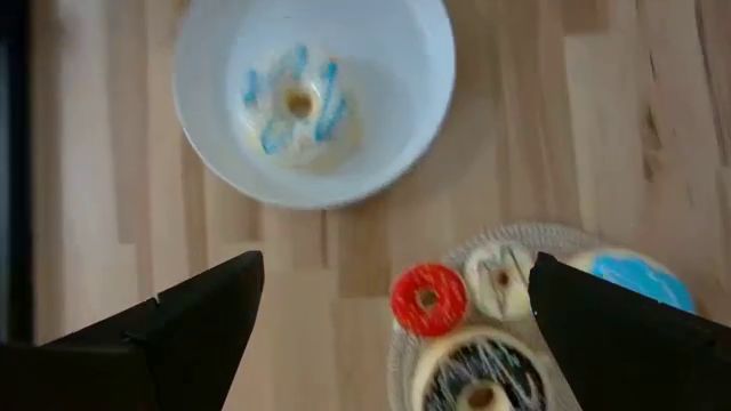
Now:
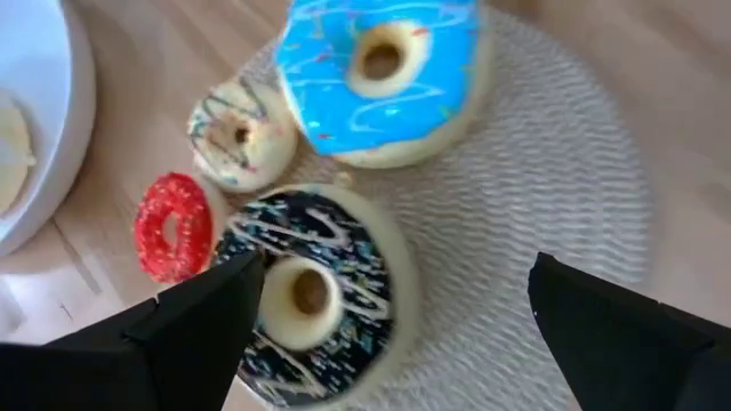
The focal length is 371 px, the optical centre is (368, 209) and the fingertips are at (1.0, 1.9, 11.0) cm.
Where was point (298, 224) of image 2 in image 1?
[517, 377]
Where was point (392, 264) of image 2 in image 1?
out of view
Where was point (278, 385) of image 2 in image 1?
out of view
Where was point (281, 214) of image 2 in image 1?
[513, 365]
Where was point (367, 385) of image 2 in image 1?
out of view
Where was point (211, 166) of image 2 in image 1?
[481, 292]
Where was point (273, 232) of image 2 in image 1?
[501, 370]
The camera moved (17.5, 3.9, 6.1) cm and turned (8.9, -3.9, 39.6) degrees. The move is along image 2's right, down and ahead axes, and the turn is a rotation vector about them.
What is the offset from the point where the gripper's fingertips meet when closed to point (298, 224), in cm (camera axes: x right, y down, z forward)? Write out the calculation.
Match in image 1: (517, 377)
Lens distortion: small
Without the rotation = (517, 377) rotated by (-8.9, 3.9, -39.6) degrees = (657, 294)
Shift in x = 657 - 298 = 359 px
Pixels from centre = 657 - 368 = 289 px
Depth = (focal length * move right - pixels from centre * move ahead) / shift = (371 * 17.5 - 289 * 6.1) / 359 = (6492.5 - 1762.9) / 359 = 4729.6 / 359 = 13.2 cm
Right of the camera = (x - centre x) * depth / focal length = (298 - 368) * 13.2 / 371 = -2.5 cm
Down from the camera = (y - centre y) * depth / focal length = (224 - 209) * 13.2 / 371 = 0.5 cm
Offset = (right, down, depth) - fingertips = (-2.5, 0.5, 13.2) - (1.0, 1.9, 11.0) = (-3.5, -1.4, 2.2) cm
Would the fingertips close on that exact spot? no
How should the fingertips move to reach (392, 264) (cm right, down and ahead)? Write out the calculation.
Match in image 1: out of view, so can't triangulate
Depth: about 12.5 cm
Right of the camera = (x - centre x) * depth / focal length = (392 - 368) * 12.5 / 371 = 0.8 cm
Down from the camera = (y - centre y) * depth / focal length = (264 - 209) * 12.5 / 371 = 1.9 cm
Offset = (right, down, depth) - fingertips = (0.8, 1.9, 12.5) - (1.0, 1.9, 11.0) = (-0.2, 0.0, 1.5) cm
Would the fingertips close on that exact spot? maybe
